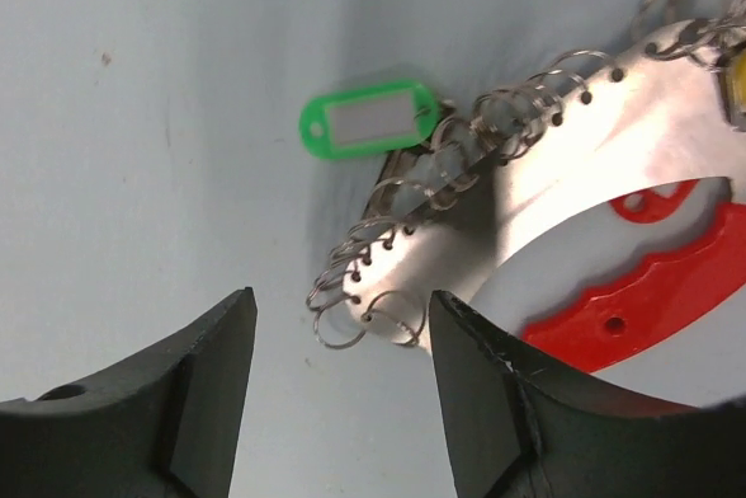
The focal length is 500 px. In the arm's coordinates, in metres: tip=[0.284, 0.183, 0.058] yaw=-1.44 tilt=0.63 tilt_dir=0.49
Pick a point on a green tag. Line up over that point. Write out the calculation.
Green tag: pixel (366, 123)
Spot straight below the gripper: (371, 255)
Gap right in the image ~ -0.003 m
Gap up in the image ~ 0.049 m
Image right, in the arm's axes = (cos(yaw), sin(yaw)) = (cos(-1.44), sin(-1.44)) = (0.130, -0.991)
Image up, in the arm's axes = (-sin(yaw), cos(yaw)) = (0.991, 0.130)
Move = gap right * image right + gap up * image up = -0.003 * (0.130, -0.991) + 0.049 * (0.991, 0.130) = (0.048, 0.009) m
Target = tip + move = (0.284, 0.183) + (0.048, 0.009) = (0.332, 0.192) m
Distance to move = sqrt(0.048**2 + 0.009**2) = 0.049 m
Already lined up (within 0.02 m)? 0.049 >= 0.02, so no
